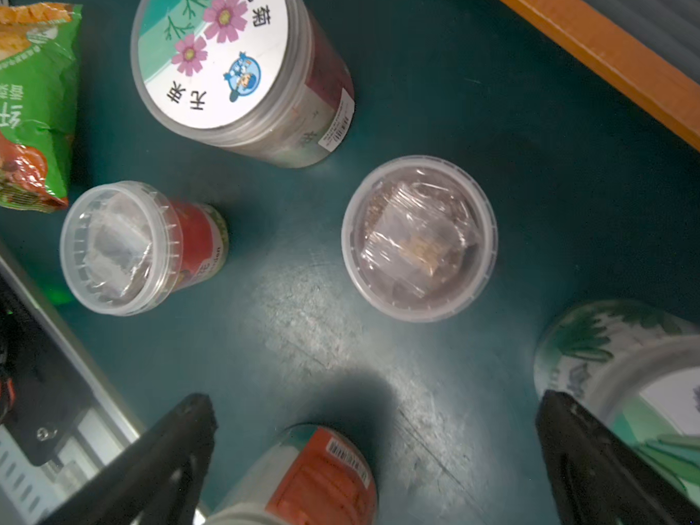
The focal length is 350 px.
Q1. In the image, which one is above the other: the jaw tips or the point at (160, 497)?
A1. the jaw tips

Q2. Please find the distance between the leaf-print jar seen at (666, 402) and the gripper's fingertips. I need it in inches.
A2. ~3.8 in

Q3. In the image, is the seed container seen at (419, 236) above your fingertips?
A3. yes

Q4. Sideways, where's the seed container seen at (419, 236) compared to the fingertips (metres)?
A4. 0.021 m right

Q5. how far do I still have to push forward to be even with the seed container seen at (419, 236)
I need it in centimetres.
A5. ~7.7 cm

